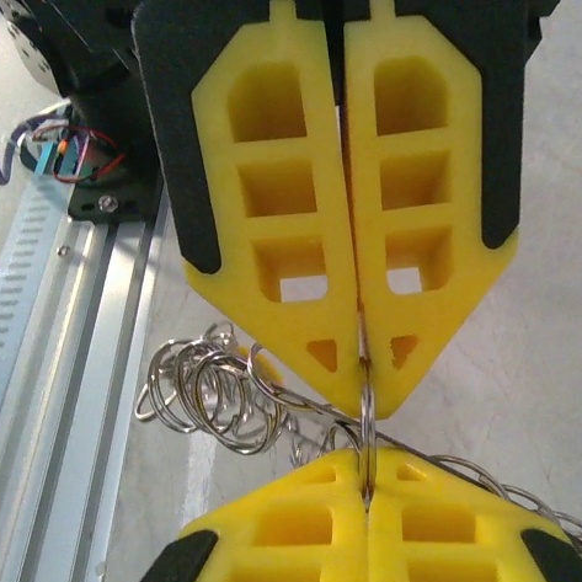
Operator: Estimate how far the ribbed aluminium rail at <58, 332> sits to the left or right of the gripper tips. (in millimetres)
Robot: left by 215
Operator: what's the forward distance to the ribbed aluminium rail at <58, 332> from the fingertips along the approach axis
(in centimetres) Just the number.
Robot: 22.3
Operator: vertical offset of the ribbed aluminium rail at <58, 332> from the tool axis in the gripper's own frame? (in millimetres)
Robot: down by 100
